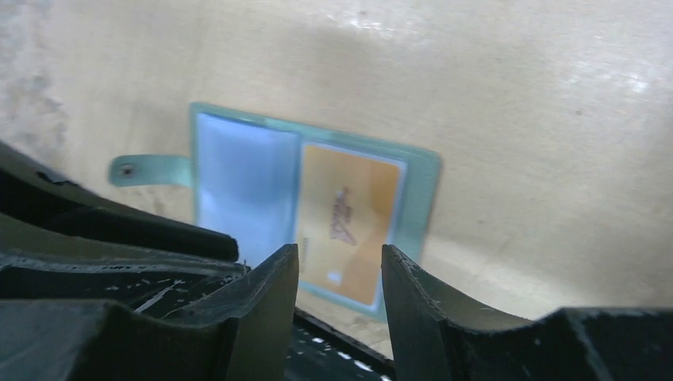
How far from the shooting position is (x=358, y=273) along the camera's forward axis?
208 mm

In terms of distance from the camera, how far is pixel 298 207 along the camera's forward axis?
0.682 feet

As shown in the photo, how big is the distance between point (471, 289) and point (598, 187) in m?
0.076

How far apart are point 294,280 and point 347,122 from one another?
0.093 m

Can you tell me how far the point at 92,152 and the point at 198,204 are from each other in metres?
0.116

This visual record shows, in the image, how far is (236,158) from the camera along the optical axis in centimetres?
21.5

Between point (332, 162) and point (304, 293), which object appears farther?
point (304, 293)

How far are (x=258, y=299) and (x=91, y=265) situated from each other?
0.062m

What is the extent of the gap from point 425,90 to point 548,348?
146 mm

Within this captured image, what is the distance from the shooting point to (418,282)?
0.097 metres

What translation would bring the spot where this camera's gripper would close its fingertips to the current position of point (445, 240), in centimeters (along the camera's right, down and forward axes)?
(5.6, -0.3, 3.2)

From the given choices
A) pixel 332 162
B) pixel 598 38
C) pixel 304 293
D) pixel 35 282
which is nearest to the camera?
pixel 35 282

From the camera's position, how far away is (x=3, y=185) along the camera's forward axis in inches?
4.38

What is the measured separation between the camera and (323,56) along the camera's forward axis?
0.178m

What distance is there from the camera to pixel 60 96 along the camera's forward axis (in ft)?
0.904

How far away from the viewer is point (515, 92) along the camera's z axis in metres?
0.148

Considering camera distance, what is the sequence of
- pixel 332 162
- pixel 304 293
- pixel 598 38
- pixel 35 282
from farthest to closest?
pixel 304 293, pixel 332 162, pixel 598 38, pixel 35 282

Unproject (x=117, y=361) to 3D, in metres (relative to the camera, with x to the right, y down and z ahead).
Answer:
(-0.023, 0.017, 0.034)

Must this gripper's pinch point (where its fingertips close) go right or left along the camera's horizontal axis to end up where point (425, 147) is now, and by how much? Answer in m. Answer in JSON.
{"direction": "right", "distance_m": 0.043}

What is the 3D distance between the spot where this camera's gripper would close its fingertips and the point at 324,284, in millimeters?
81

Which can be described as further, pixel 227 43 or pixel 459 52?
pixel 227 43

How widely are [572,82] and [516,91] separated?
0.021 metres

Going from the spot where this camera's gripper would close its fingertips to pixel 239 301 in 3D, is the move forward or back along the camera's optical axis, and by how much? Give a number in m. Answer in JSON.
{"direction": "back", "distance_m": 0.066}

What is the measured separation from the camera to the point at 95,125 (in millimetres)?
269

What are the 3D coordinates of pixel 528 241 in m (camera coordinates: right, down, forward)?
(0.089, 0.022, 0.164)

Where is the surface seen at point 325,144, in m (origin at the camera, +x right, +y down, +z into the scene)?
(-0.009, -0.028, 0.189)

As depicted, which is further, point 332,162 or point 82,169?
point 82,169
